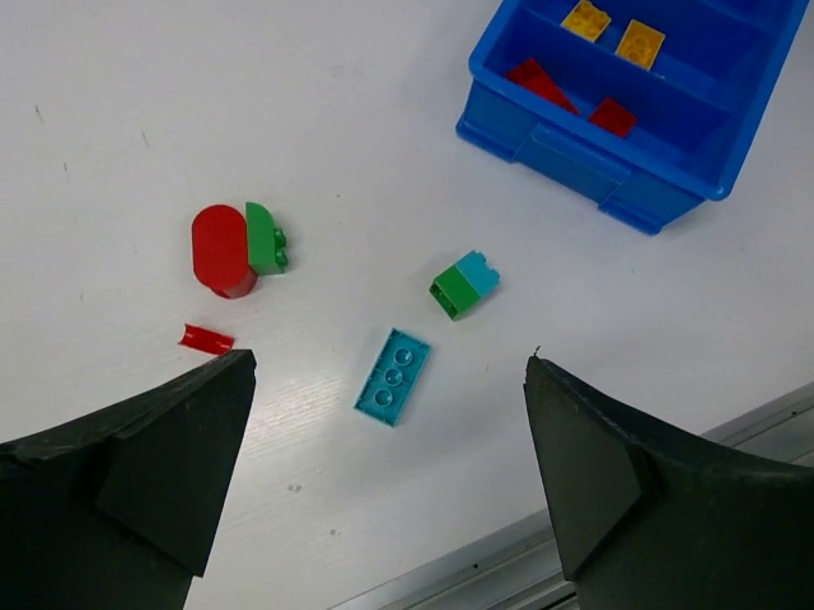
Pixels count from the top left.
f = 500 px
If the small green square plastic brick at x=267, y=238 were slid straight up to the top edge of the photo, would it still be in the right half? no
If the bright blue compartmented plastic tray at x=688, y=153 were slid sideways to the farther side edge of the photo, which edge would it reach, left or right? left
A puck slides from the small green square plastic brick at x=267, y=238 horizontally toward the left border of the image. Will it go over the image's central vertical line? no
